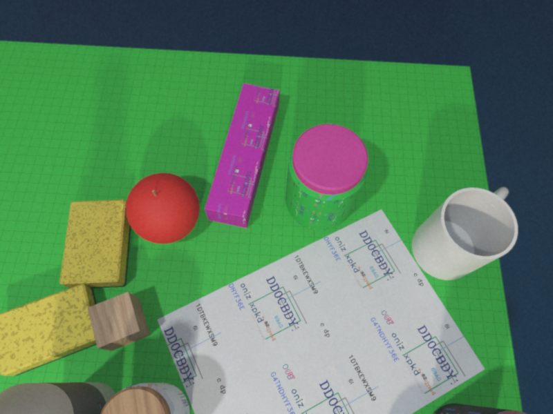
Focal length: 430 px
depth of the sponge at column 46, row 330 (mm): 442
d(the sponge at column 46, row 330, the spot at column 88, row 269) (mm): 73
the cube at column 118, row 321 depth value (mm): 432
